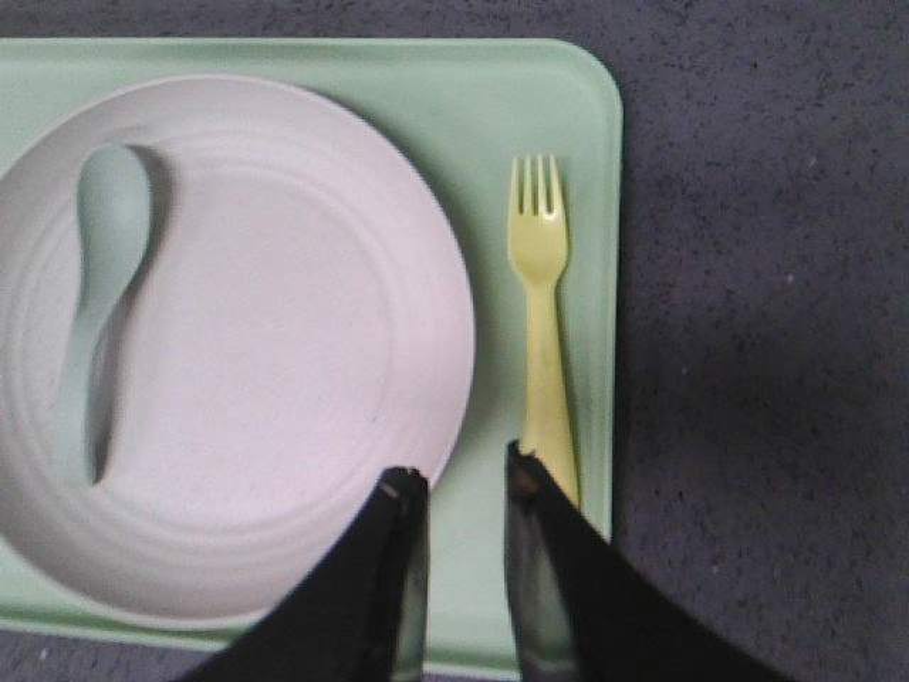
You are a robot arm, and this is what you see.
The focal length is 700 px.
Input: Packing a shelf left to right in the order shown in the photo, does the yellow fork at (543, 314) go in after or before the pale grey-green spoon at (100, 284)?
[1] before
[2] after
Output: [2] after
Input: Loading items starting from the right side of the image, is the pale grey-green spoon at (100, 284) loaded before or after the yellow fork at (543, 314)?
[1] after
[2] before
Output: [1] after
